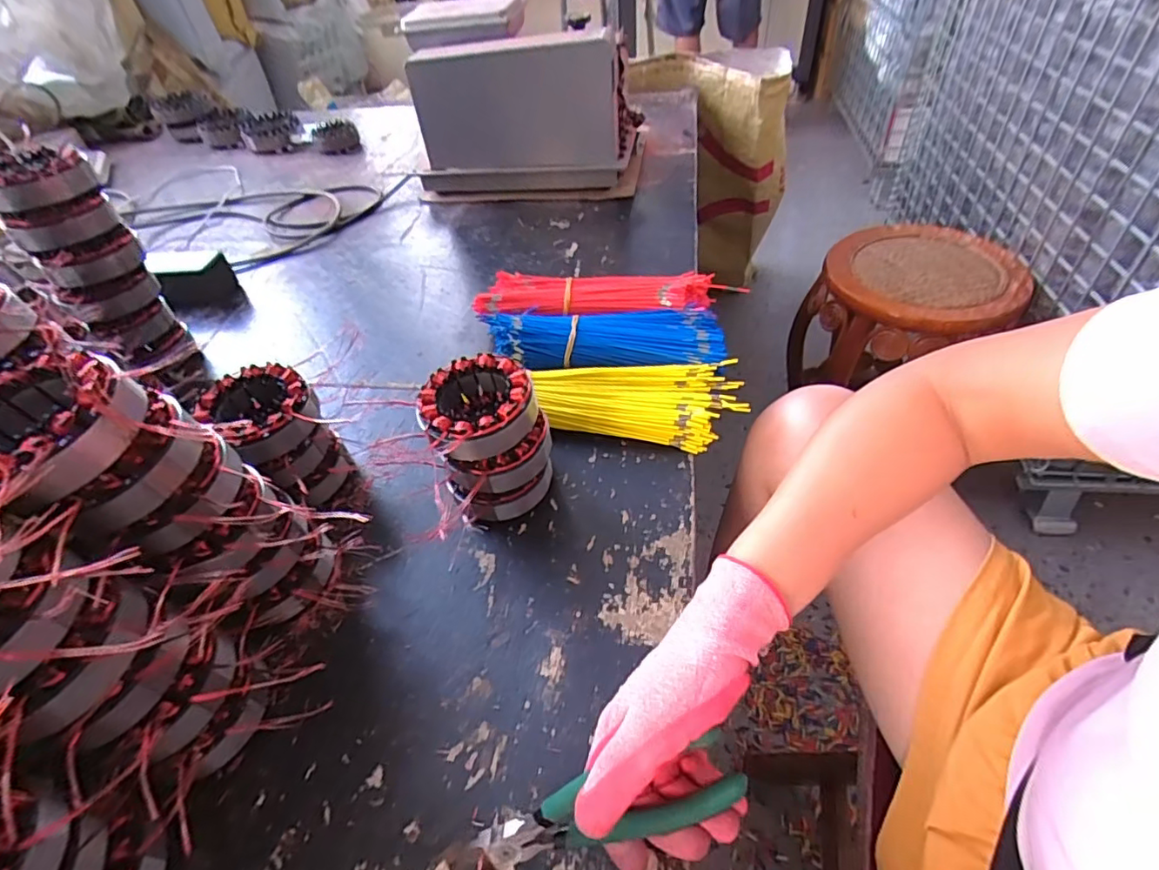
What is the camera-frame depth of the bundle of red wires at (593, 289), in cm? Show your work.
Edge pixels: (485, 291), (748, 291)
True size parallel to the image plane ≈ 30.2 cm
Apparent size = 748 − 485 = 263 px
Focal length ≈ 570 px
Depth = focal length × true size / apparent size = 570 × 30.2 / 263 = 65.5 cm
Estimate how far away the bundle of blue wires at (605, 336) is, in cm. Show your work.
Edge pixels: (492, 343), (725, 336)
True size parallel to the image plane ≈ 24.6 cm
Apparent size = √((725 − 492)² + (343 − 336)²) = 233 px
Depth = focal length × true size / apparent size = 570 × 24.6 / 233 = 60.2 cm
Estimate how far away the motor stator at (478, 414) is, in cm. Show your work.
Edge pixels: (416, 409), (539, 409)
True size parallel to the image plane ≈ 9.6 cm
Apparent size = 539 − 416 = 123 px
Depth = focal length × true size / apparent size = 570 × 9.6 / 123 = 44.5 cm
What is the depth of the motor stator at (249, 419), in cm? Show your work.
Edge pixels: (221, 377), (297, 448)
True size parallel to the image plane ≈ 8.4 cm
Apparent size = √((297 − 221)² + (448 − 377)²) = 104 px
Depth = focal length × true size / apparent size = 570 × 8.4 / 104 = 46.0 cm
